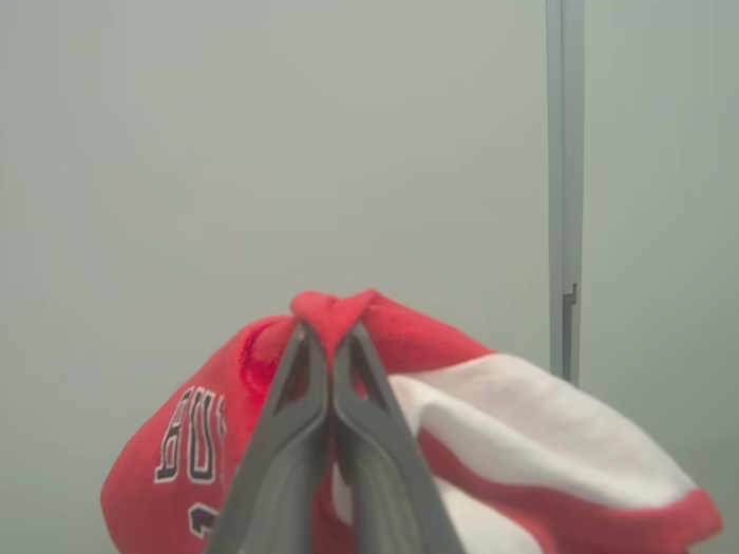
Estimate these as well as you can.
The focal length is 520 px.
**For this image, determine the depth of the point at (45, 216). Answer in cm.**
44.8 cm.

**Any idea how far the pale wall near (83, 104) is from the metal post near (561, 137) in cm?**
59.3 cm.

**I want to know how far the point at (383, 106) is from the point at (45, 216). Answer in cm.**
36.8 cm.

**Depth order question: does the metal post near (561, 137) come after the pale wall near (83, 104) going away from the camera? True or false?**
True.

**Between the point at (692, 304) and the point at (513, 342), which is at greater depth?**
The point at (692, 304).

